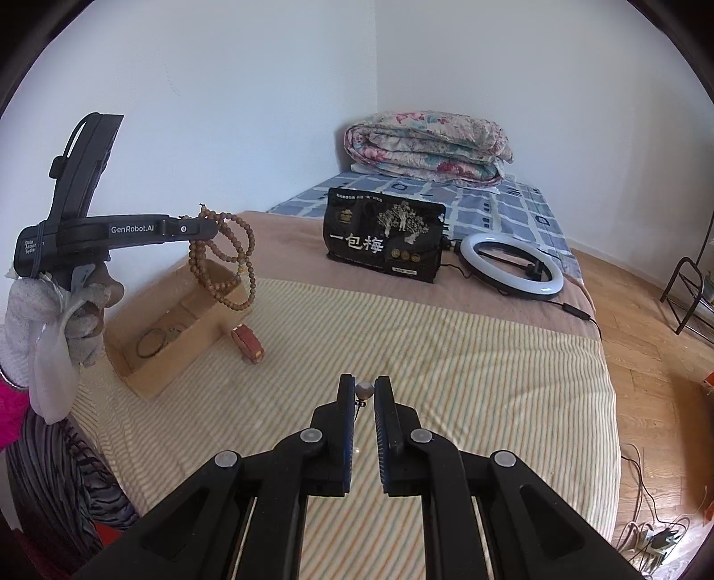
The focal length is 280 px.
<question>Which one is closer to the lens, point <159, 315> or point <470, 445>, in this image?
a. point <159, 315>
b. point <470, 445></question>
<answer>b</answer>
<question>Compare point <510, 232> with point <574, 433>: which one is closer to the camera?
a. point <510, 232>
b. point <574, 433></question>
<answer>b</answer>
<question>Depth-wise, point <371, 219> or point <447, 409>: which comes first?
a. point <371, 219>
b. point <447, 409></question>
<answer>b</answer>
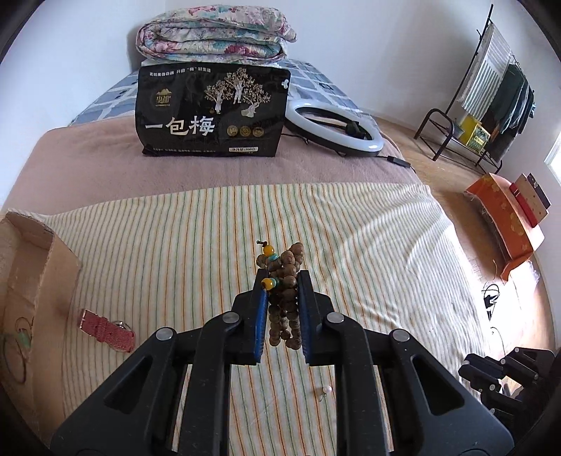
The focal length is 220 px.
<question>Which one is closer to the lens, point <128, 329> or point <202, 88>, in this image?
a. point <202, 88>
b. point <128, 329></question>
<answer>b</answer>
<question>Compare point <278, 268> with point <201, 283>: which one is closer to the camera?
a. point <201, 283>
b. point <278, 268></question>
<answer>b</answer>
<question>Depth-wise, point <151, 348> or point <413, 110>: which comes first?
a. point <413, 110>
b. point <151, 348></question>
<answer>b</answer>
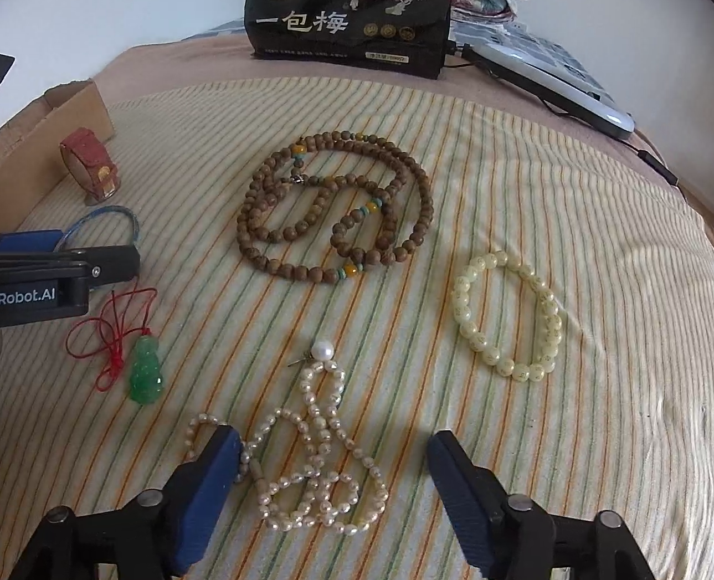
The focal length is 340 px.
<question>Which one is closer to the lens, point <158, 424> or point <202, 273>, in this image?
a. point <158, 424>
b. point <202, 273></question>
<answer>a</answer>
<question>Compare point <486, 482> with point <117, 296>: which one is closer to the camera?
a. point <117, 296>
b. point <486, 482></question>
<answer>b</answer>
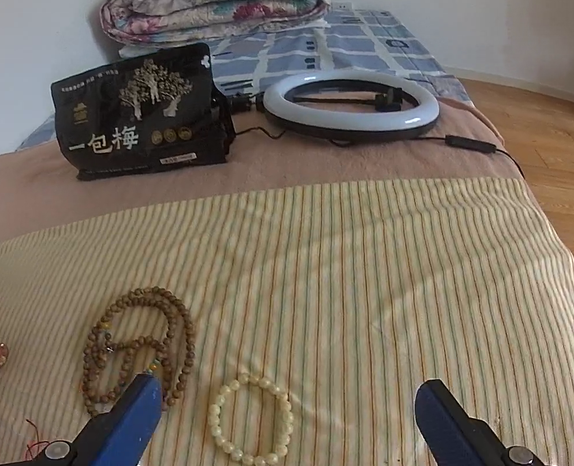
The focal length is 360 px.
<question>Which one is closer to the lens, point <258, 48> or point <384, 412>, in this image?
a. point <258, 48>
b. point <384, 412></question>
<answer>b</answer>
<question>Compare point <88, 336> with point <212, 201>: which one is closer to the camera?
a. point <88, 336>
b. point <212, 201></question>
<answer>a</answer>
